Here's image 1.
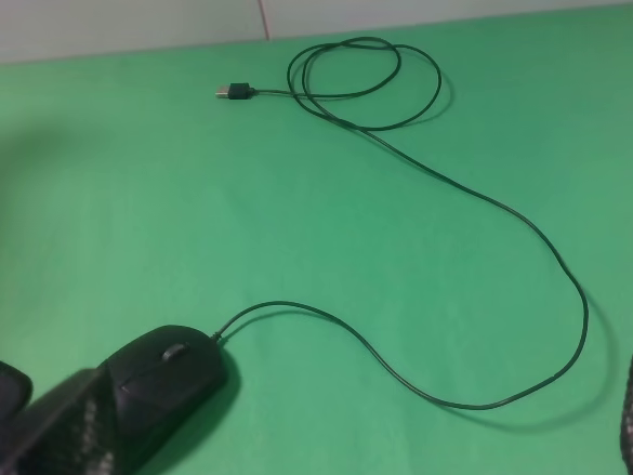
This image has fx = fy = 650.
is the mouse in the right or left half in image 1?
left

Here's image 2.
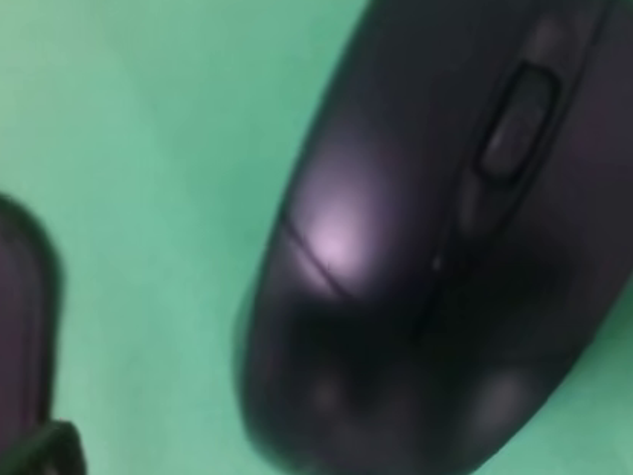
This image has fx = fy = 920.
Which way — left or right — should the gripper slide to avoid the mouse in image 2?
left

